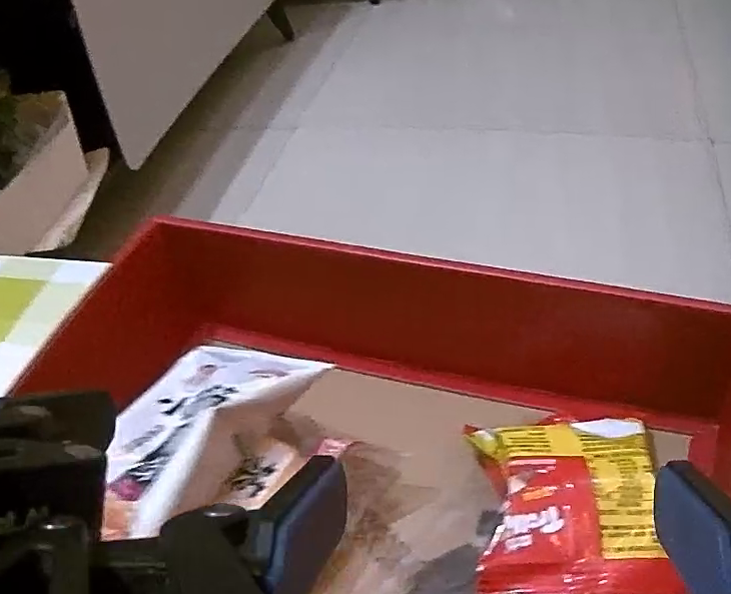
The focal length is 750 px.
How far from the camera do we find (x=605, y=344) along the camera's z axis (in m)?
0.289

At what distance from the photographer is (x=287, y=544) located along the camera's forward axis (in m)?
0.105

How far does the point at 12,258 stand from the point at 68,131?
30.2cm

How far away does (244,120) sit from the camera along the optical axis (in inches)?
43.01

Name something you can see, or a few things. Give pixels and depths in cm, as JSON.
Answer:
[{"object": "box", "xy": [443, 297], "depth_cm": 30.7}]

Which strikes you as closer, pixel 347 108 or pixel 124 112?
pixel 124 112

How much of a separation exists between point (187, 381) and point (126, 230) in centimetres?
70.1

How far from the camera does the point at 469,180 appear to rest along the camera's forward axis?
0.915m

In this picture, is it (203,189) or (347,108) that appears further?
(347,108)

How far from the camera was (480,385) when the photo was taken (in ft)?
1.085

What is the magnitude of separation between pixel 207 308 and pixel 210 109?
0.828 m

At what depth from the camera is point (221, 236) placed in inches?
13.31

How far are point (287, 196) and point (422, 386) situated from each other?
2.093 ft

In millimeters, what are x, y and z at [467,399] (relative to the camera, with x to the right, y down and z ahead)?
(45, 46, 329)

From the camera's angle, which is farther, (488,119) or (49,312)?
(488,119)

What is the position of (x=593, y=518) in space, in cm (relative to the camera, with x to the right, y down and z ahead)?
(7.5, 7.5, 23.6)

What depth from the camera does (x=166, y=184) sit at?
39.16 inches

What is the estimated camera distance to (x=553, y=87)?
105.9 centimetres
